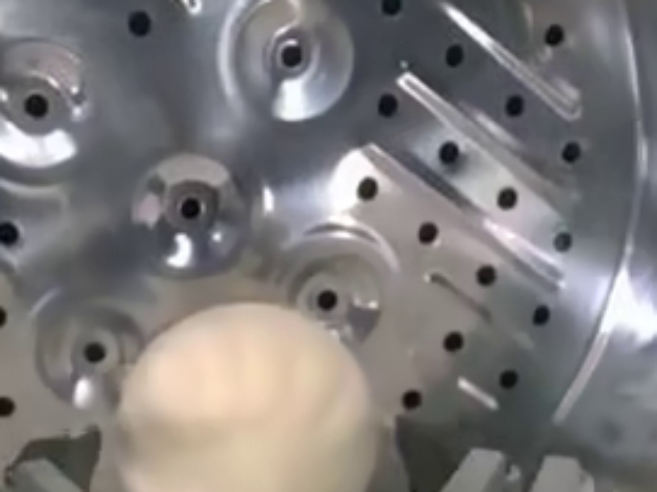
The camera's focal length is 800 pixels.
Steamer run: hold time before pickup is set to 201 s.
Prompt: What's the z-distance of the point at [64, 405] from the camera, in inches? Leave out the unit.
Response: 9.0

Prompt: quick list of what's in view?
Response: pale rounded object, perforated metal surface, gripper parts

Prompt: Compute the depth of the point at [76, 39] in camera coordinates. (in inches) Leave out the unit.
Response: 8.2

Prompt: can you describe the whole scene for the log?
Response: A shiny metal surface with dark round holes, raised ridges and round dimples fills most of the view. A smooth, pale rounded object sits at the bottom centre, with grey gripper parts along the bottom edge. The image is a bit blurry.

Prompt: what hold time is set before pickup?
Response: The hold time before pickup is 201 s.

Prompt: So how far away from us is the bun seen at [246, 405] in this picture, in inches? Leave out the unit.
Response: 9.2

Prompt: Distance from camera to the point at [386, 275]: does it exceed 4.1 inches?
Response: Yes

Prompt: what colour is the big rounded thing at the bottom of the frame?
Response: It's a pale cream colour.

